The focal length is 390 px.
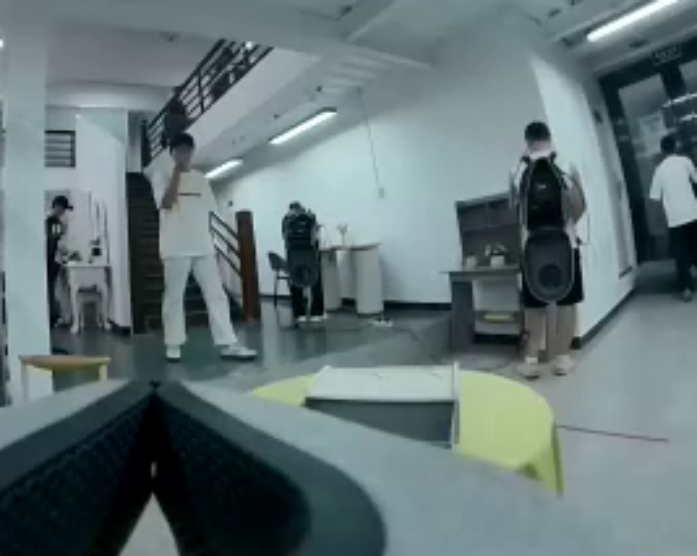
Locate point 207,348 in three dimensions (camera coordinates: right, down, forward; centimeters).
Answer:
(-110.7, 61.4, 316.7)

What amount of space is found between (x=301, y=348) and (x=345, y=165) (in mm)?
2617

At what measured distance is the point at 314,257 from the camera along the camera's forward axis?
4.106 m

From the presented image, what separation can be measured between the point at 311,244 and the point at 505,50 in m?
2.560

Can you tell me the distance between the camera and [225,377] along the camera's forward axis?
2428 millimetres

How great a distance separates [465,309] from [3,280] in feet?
12.089

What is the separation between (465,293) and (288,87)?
8.562 feet

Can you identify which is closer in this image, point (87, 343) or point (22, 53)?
point (22, 53)

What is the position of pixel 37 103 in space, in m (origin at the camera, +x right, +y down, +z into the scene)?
(-1.612, -0.927, 1.516)

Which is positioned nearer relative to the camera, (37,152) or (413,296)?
(37,152)

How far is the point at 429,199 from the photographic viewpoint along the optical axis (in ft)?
13.895

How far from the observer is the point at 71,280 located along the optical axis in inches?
147.96

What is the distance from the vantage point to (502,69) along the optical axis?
136.78 inches

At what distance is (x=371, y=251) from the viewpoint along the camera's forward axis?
4.461 meters

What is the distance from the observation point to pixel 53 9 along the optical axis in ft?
4.906

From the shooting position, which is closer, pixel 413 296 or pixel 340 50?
pixel 340 50

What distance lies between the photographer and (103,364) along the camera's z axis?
1.279 metres

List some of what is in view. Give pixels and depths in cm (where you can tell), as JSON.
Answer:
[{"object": "yellow cloth", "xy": [515, 424]}, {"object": "box", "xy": [385, 403], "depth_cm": 67.3}]
